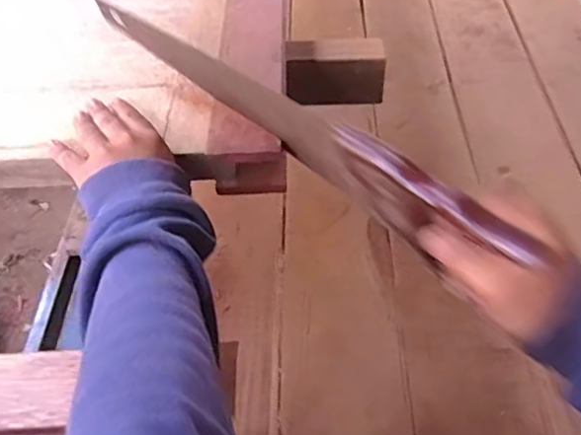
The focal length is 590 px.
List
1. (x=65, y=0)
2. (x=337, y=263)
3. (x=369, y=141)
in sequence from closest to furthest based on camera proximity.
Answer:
(x=369, y=141) → (x=65, y=0) → (x=337, y=263)

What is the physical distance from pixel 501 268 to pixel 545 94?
1078 millimetres

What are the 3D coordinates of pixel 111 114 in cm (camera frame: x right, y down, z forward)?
(-16.4, -9.4, 54.2)

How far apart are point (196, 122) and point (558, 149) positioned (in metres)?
0.89

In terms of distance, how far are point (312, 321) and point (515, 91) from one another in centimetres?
72.1

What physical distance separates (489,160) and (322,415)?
1.945ft

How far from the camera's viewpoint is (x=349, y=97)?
715 mm

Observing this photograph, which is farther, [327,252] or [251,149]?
[327,252]

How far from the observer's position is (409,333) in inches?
37.44

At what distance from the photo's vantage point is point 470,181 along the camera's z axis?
3.652 feet

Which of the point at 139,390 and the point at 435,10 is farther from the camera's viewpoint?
the point at 435,10

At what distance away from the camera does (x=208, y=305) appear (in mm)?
411

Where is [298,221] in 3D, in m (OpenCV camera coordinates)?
(0.016, 0.007, 1.112)

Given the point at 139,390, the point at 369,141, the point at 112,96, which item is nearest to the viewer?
the point at 139,390

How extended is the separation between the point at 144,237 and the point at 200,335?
8.7 centimetres

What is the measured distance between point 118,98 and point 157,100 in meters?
0.04

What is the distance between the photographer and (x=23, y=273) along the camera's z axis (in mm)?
1948

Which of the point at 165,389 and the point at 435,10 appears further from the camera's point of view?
the point at 435,10

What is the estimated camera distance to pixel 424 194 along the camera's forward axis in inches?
15.46

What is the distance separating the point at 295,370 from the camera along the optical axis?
2.978 feet

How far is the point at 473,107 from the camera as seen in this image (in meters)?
1.26

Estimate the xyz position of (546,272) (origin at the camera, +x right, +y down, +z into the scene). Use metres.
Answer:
(0.152, 0.033, 0.352)

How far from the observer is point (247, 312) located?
978 millimetres
